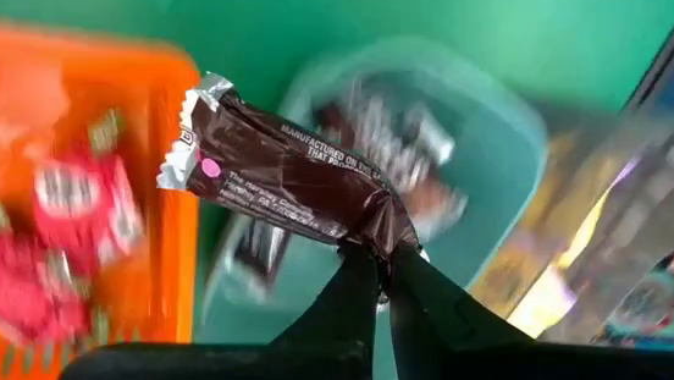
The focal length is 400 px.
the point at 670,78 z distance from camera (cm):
25.9
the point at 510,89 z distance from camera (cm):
21.7
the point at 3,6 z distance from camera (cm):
12.4
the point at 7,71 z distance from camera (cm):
12.9
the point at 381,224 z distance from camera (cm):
9.9
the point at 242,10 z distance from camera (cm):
15.0
